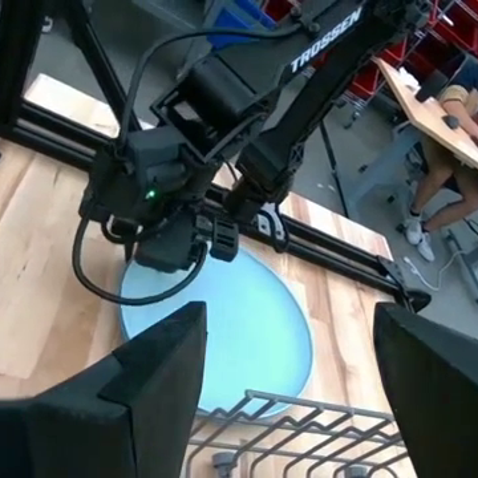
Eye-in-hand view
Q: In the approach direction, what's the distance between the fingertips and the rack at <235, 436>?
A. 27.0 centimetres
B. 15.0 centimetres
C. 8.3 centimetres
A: A
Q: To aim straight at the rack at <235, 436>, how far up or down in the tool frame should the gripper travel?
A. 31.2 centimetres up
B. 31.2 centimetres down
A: B
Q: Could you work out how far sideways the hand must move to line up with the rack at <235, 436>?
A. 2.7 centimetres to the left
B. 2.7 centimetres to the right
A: A
